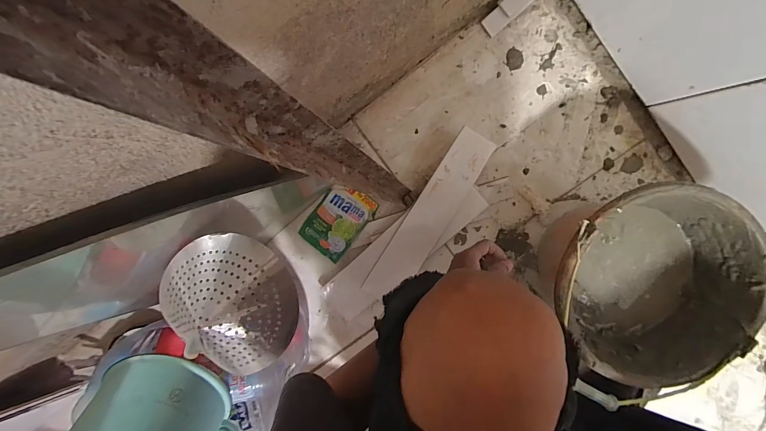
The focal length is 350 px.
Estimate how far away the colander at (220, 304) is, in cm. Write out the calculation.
Edge pixels: (235, 233), (236, 375)
Real size ≈ 16.8 cm
Apparent size = sqrt((236 - 235)^2 + (375 - 233)^2) = 142 px
Depth = focal length * real size / apparent size = 350 * 16.8 / 142 = 41.4 cm
